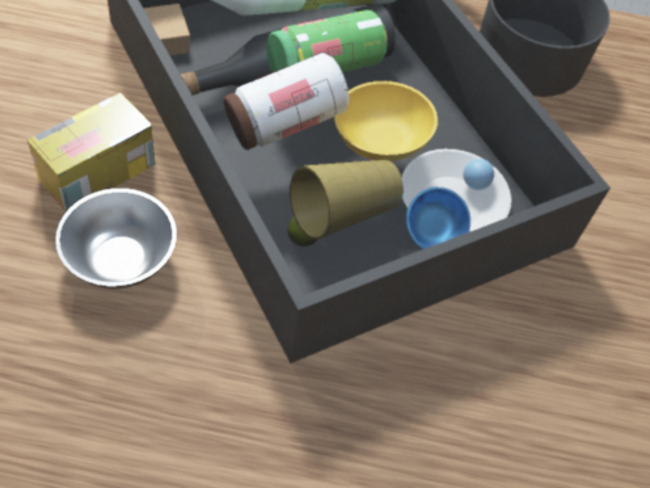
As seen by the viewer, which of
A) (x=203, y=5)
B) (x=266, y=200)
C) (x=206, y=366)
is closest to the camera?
(x=206, y=366)

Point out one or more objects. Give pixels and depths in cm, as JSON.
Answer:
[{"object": "jar", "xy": [287, 101], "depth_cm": 96.2}, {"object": "box", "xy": [93, 151], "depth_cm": 97.3}, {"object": "ball", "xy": [478, 175], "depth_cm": 105.3}]

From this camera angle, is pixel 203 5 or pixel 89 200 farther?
pixel 203 5

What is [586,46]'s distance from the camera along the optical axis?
1142 mm

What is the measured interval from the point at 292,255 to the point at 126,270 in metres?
0.197

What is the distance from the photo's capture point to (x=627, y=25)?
1.320 metres

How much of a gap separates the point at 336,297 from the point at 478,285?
0.239m

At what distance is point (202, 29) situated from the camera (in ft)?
3.983

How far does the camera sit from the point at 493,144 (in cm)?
112.7

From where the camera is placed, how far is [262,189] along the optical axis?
3.474ft

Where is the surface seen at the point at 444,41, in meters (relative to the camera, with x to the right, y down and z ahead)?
(0.164, -0.277, 1.150)

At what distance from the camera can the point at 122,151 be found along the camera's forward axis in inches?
39.44

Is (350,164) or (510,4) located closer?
(350,164)

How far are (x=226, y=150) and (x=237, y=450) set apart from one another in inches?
16.01

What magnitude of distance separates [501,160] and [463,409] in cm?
36.7

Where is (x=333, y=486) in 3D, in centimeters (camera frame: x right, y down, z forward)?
(0.9, 24.8, 85.4)

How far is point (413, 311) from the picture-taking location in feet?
3.208

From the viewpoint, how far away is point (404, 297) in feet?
3.054
